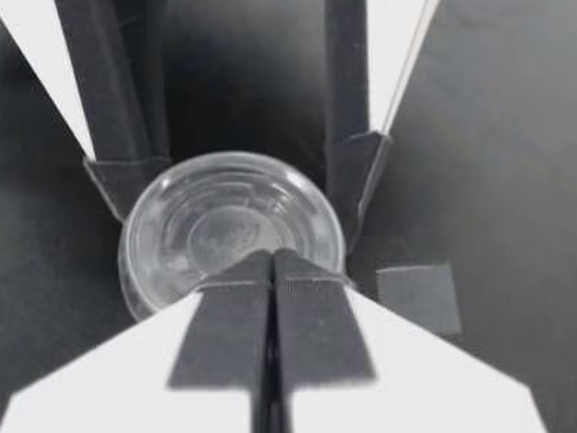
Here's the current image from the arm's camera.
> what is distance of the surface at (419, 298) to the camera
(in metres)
0.206 m
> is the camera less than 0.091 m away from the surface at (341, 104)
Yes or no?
no
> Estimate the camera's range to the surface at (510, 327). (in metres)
0.205 m
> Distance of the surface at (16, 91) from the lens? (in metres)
0.221 m
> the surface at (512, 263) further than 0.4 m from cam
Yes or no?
no
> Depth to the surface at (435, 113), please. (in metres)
0.231 m
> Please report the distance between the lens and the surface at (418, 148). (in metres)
0.225 m
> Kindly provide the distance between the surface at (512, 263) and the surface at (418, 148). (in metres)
0.037 m
